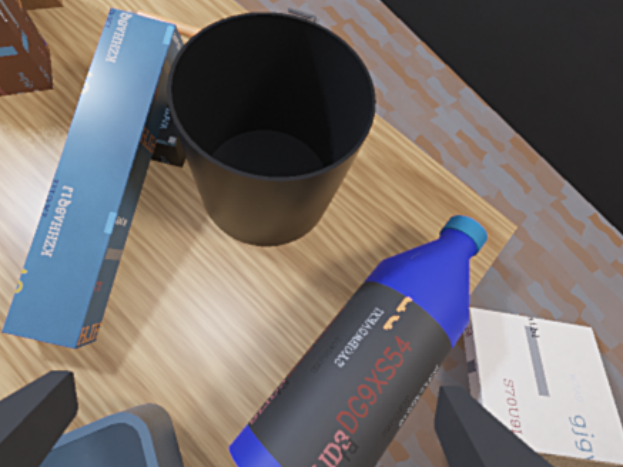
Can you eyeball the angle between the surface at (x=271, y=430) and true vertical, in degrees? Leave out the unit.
43
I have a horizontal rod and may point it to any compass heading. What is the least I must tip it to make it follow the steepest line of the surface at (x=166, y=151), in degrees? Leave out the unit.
90
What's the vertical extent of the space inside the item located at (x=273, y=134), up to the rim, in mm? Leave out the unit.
112
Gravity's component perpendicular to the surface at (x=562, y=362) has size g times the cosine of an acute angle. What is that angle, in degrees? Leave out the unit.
11
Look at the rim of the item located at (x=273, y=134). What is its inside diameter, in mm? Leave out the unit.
107
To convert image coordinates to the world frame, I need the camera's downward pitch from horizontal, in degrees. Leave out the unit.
69
